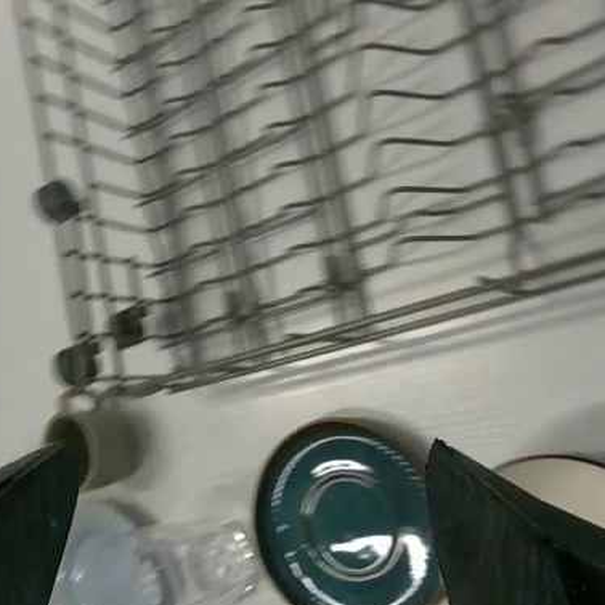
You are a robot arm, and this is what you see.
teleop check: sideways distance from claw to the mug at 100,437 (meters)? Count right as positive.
-0.127
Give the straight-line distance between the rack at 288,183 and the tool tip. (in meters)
0.321
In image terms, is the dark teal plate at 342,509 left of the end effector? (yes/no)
no
